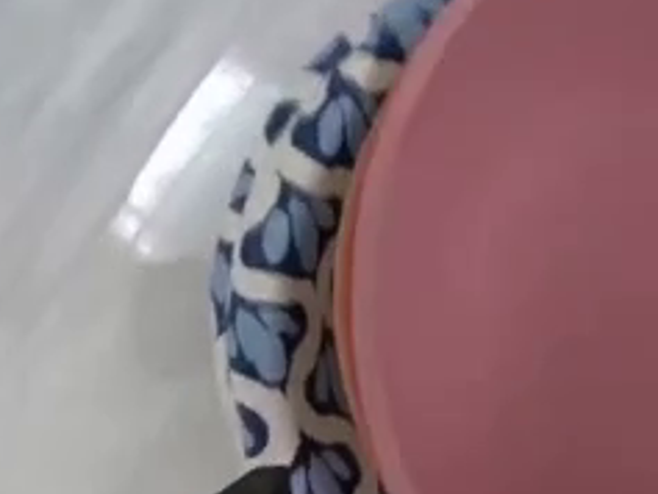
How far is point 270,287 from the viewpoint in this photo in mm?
193

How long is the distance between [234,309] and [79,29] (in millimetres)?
105

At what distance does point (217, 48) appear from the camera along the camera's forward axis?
257 millimetres

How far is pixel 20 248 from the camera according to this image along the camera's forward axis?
254 millimetres

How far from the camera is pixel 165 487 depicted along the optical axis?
25.6 centimetres

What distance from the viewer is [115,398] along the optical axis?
255 millimetres

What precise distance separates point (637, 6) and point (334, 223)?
75 mm

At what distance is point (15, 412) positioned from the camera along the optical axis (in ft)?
0.83

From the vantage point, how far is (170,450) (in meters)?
0.26

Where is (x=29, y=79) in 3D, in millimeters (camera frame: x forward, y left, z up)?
(254, 79, 44)

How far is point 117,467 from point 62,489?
0.02m

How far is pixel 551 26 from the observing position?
16.9 cm

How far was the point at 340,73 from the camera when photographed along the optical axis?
210mm

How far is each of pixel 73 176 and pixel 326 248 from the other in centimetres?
9.2

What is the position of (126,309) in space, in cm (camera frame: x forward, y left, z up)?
(25.6, 5.6, -1.8)

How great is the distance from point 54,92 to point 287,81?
62 mm

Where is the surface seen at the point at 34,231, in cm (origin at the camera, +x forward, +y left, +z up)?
(25.4, 7.9, 0.3)
